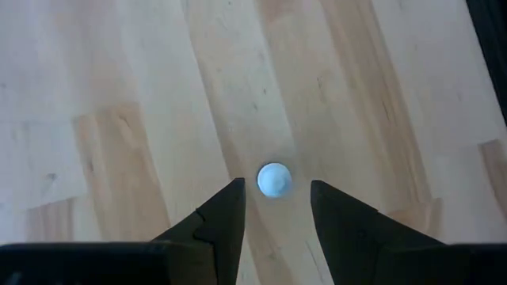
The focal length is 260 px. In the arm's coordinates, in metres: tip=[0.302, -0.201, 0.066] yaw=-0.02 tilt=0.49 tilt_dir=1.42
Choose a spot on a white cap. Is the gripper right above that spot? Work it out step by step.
White cap: pixel (273, 176)
Where the gripper would land: (272, 188)
Offset right in the image ≈ 0.001 m
Offset up in the image ≈ 0.006 m
Image right, in the arm's axes = (cos(yaw), sin(yaw)) = (cos(-0.02), sin(-0.02)) = (1.000, -0.020)
Image up, in the arm's axes = (-sin(yaw), cos(yaw)) = (0.020, 1.000)
Move = offset right * image right + offset up * image up = 0.001 * (1.000, -0.020) + 0.006 * (0.020, 1.000) = (0.001, 0.006) m
New position = tip + move = (0.302, -0.201) + (0.001, 0.006) = (0.303, -0.195) m
Distance to move = sqrt(0.001^2 + 0.006^2) = 0.006 m
Lined up (within 0.02 m)? 0.006 < 0.02, so yes
